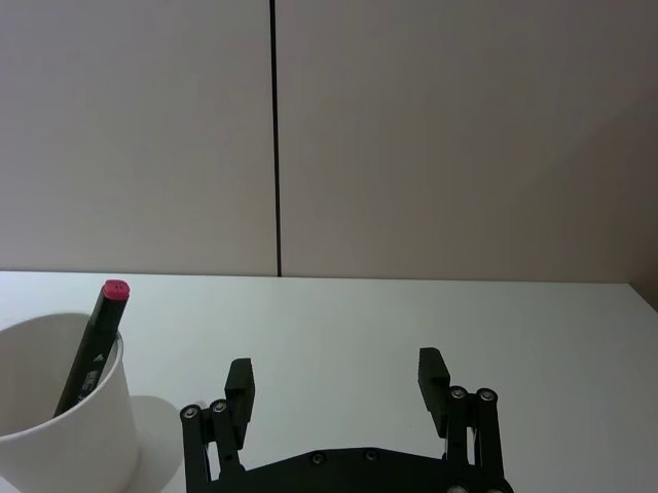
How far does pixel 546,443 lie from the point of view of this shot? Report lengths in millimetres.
338
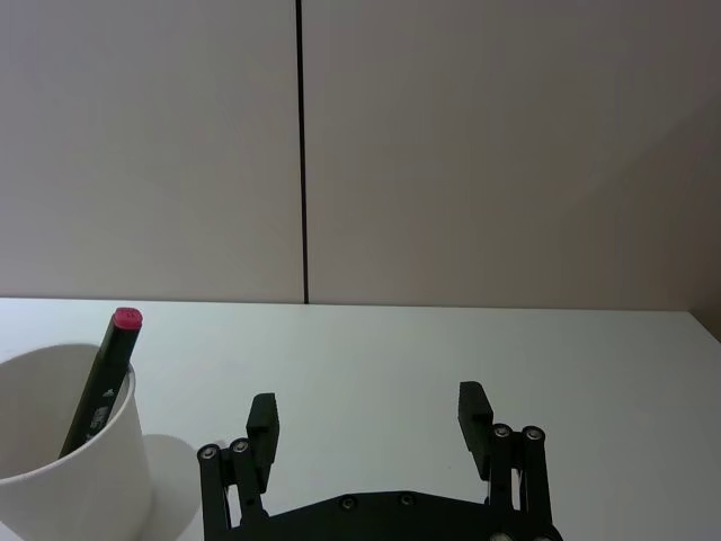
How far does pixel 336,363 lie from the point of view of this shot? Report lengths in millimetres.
418
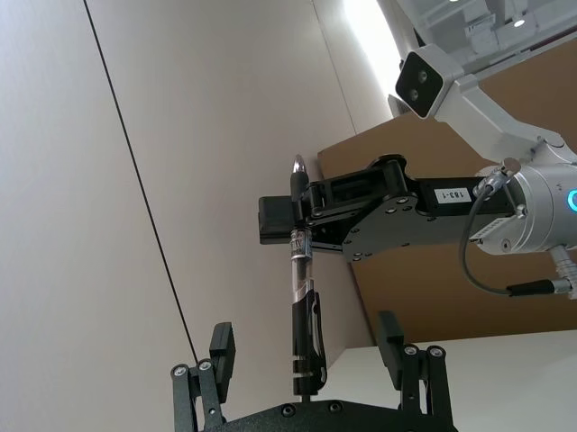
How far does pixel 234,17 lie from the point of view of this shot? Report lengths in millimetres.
850
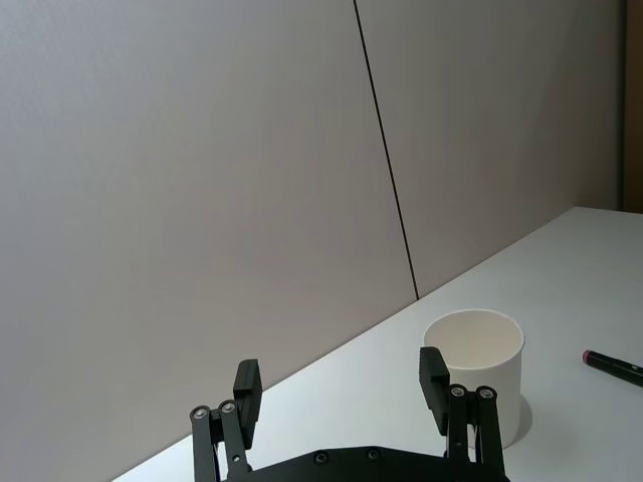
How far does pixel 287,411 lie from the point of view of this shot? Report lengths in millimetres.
480
